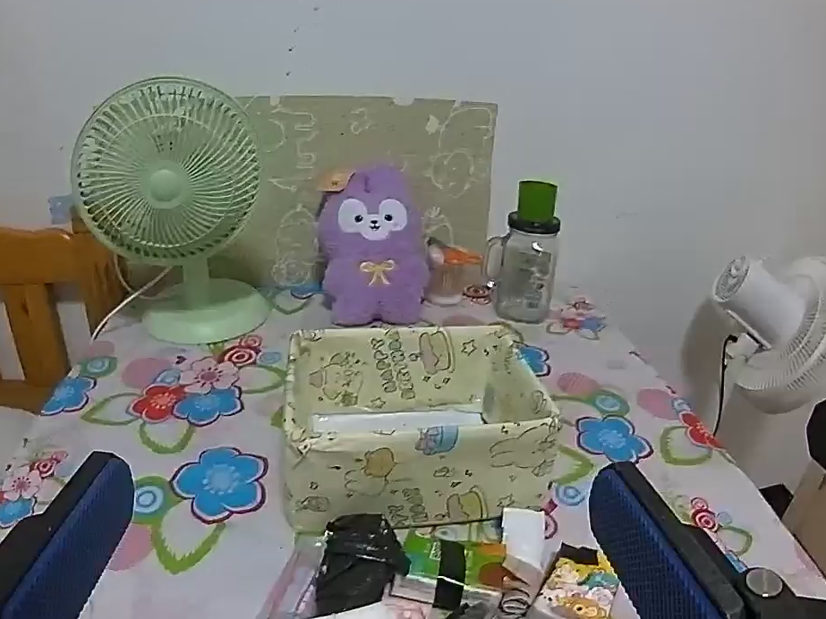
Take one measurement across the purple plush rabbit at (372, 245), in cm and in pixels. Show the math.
Actual span ≈ 13.2 cm
Opposite edges: (324, 250), (423, 241)
Span in the image = √((423 - 324)² + (250 - 241)²) = 99 px
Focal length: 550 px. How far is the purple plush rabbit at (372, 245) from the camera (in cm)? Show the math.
Depth = focal length · actual span / span in the image = 550 · 13.2 / 99 = 73.3 cm
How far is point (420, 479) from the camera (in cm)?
36.9
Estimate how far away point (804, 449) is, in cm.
111.3
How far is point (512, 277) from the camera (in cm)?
71.8
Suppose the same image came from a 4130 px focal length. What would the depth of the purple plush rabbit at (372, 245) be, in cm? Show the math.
Depth = focal length · actual span / span in the image = 4130 · 13.2 / 99 = 550.7 cm
